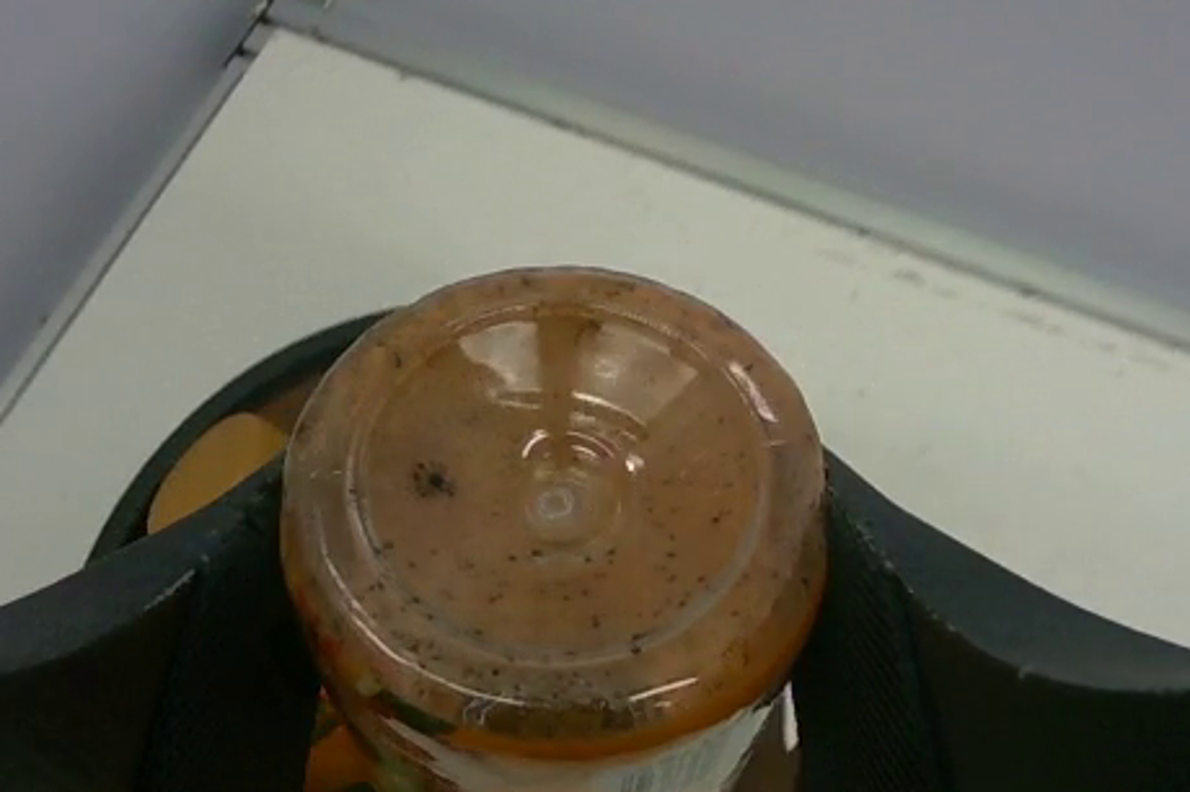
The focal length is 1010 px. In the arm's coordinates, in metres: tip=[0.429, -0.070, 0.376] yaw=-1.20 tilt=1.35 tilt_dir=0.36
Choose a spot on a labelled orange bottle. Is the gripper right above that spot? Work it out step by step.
Labelled orange bottle: pixel (557, 474)
Where the gripper would land: (555, 500)
Error right in the picture ≈ 0.000 m
Error up in the picture ≈ -0.008 m (measured parallel to the ground, though from here the point appears above the landing spot)
Picture right, in the arm's axes = (cos(yaw), sin(yaw)) = (cos(-1.20), sin(-1.20)) = (0.362, -0.932)
Picture up, in the arm's axes = (-sin(yaw), cos(yaw)) = (0.932, 0.362)
Move = error right × picture right + error up × picture up = 0.000 × (0.362, -0.932) + (-0.008) × (0.932, 0.362) = (-0.007, -0.003) m
Goal = tip + move = (0.429, -0.070) + (-0.007, -0.003) = (0.422, -0.073) m
Distance to move = √((-0.007)² + (-0.003)²) = 0.008 m
Lined up (within 0.02 m)? 0.008 < 0.02, so yes
